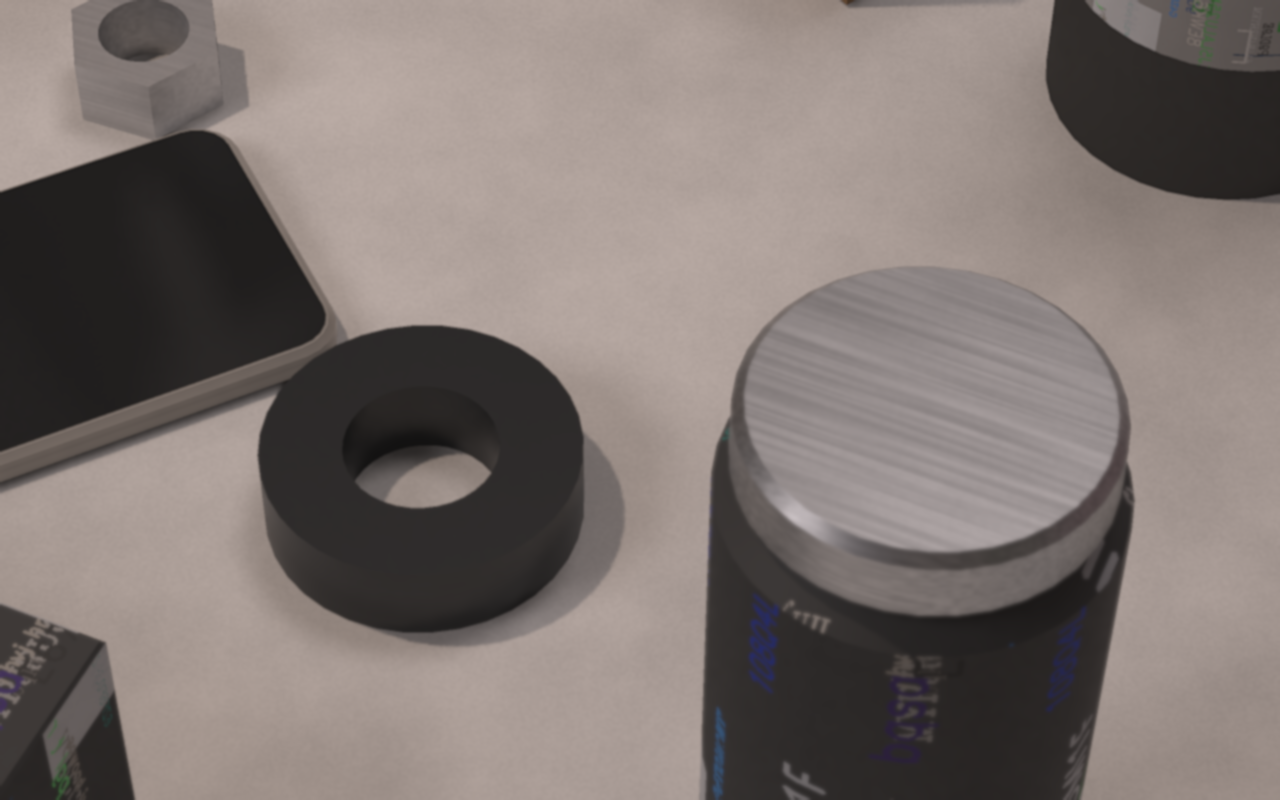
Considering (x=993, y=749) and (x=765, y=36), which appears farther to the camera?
(x=765, y=36)

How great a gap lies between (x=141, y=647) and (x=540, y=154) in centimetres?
15.9

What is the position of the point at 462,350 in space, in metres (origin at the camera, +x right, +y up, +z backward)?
(-0.037, 0.010, -0.708)

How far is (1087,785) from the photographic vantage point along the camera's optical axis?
2.169ft

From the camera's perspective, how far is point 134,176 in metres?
0.755

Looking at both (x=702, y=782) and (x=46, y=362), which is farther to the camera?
(x=46, y=362)

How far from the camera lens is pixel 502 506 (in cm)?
68.1

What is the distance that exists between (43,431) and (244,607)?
59mm

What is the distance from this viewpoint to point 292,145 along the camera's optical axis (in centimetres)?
77.3

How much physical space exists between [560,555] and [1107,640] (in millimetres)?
172

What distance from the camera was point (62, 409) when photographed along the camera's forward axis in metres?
0.711

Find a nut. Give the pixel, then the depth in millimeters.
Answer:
(149,84), 762 millimeters

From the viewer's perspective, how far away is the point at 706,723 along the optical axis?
22.73 inches

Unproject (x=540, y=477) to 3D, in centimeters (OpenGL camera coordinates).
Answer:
(-2.0, -1.6, -68.6)

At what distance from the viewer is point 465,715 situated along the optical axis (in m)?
0.671

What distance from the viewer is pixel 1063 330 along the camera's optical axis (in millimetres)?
533

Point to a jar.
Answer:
(914, 547)

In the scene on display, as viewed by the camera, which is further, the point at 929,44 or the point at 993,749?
the point at 929,44

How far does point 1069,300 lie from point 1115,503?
0.745 feet
